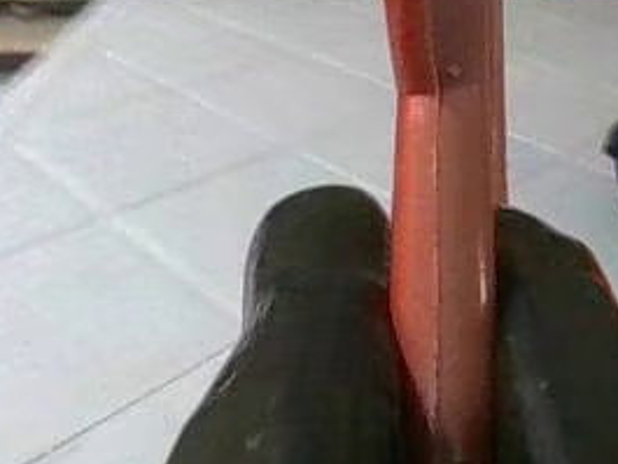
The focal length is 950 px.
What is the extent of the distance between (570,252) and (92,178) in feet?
1.36

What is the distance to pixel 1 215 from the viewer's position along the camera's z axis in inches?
17.11

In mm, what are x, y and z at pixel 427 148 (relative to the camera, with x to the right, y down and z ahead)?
(10, -7, 77)

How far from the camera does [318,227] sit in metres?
0.09

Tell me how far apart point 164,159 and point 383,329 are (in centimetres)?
43.3

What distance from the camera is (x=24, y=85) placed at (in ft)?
1.98

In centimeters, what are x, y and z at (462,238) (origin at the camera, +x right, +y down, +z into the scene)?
(1.2, 0.0, 7.4)

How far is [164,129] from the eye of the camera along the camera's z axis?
1.747ft

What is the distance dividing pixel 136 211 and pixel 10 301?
87 mm

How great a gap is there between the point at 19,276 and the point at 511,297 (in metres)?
0.34

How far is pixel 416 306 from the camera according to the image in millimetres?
72

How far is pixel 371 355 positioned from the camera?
0.07 meters

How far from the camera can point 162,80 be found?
2.002 ft

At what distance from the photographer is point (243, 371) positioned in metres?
0.07

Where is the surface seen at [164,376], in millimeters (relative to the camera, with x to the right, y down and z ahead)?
(-49, 49, 327)

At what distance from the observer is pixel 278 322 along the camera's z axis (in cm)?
7.1

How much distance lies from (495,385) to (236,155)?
435 millimetres

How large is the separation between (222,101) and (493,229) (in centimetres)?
50.8
